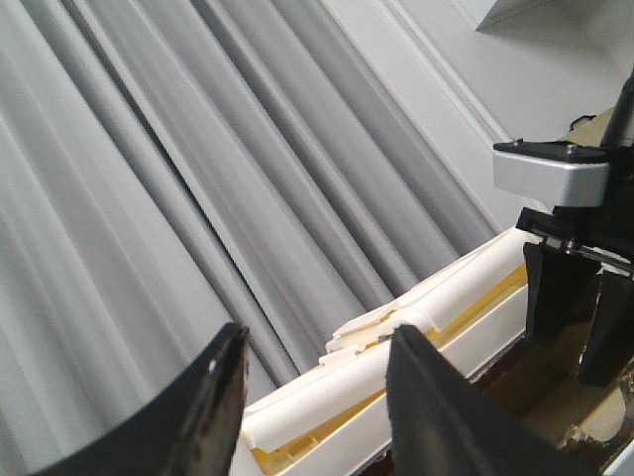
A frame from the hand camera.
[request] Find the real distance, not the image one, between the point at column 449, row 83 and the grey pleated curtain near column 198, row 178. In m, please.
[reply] 0.715m
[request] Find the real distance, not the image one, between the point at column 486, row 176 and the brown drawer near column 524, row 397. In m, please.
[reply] 0.808m
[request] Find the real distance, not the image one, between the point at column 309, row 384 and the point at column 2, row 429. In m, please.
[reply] 0.598m
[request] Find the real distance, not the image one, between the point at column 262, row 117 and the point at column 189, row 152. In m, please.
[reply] 0.169m
